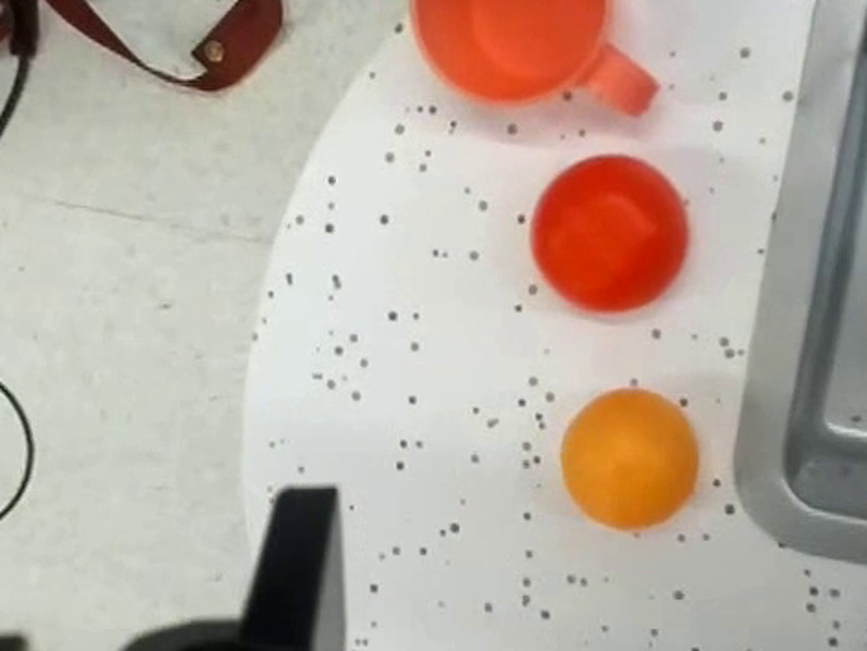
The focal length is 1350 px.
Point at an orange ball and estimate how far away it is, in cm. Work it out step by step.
Position in the image: (629, 458)
Edge pixels: (561, 473), (699, 445)
Size in the image = sqrt((699 - 561)^2 + (473 - 445)^2) = 141 px
Actual size: about 4.2 cm
Depth = focal length * actual size / size in the image = 1350 * 4.2 / 141 = 40.2 cm
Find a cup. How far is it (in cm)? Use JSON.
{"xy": [511, 0], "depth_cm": 38.5}
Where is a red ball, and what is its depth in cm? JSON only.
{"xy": [610, 234], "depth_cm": 39.4}
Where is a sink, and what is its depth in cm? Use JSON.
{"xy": [809, 271], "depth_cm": 40.4}
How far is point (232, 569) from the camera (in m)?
1.154
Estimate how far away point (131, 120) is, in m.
1.097
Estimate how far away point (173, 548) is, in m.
1.167
